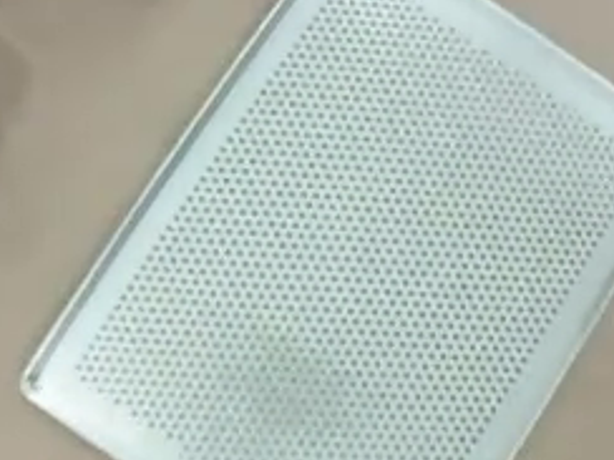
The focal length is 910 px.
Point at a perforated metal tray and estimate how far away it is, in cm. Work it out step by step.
Location: (335, 310)
Endpoints: (176, 148), (549, 392)
Size in the image = √((549 - 176)² + (392 - 148)²) = 446 px
Real size ≈ 30.6 cm
Distance from the camera = focal length × real size / size in the image = 910 × 30.6 / 446 = 62.4 cm
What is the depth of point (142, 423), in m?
0.595
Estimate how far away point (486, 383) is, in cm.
61.3
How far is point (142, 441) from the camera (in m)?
0.594
